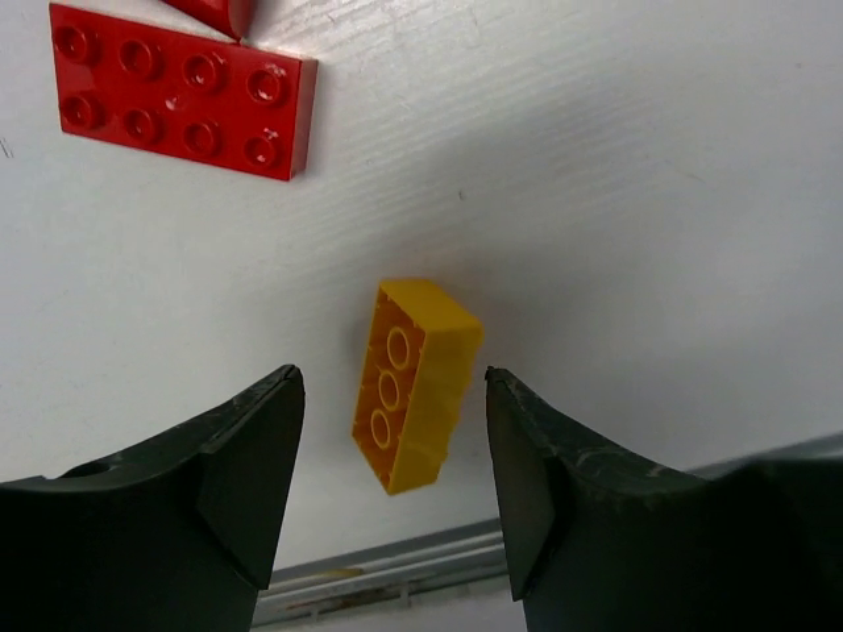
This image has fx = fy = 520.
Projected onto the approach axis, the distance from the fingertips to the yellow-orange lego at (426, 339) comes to 5 millimetres.
